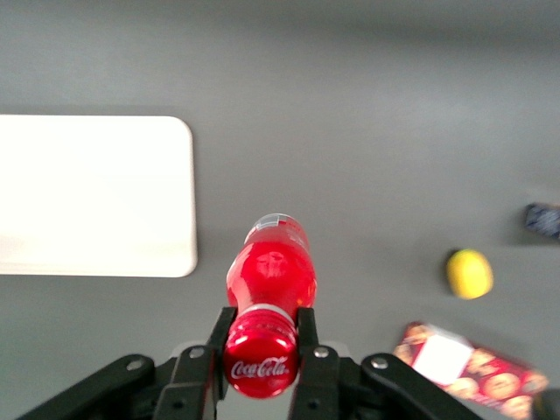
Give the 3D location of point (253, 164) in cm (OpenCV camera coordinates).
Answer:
(-4.8, -7.3, 52.8)

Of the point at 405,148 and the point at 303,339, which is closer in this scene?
the point at 303,339

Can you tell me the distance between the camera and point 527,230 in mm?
529

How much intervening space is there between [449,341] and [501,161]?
29.3cm

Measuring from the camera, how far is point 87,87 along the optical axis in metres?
0.515

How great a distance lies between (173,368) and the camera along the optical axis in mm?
103

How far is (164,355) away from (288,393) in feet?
0.735

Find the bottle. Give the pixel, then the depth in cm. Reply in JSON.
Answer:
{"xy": [269, 267], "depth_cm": 15.4}

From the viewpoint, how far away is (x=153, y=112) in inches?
20.45

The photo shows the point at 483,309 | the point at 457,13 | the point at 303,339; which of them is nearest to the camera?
the point at 303,339

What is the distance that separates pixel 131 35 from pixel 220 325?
1.703ft

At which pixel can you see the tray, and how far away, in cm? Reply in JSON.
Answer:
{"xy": [97, 197], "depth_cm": 53.4}

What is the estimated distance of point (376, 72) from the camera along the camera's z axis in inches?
19.47

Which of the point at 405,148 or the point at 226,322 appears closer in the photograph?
the point at 226,322

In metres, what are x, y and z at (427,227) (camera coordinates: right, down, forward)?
(0.226, 0.026, 0.531)

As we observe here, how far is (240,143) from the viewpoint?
20.57 inches

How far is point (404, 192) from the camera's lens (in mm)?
523

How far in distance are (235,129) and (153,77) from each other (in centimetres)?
14.6

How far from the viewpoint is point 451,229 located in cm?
53.0

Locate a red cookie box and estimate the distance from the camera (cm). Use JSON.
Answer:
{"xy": [472, 372], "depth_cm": 53.0}
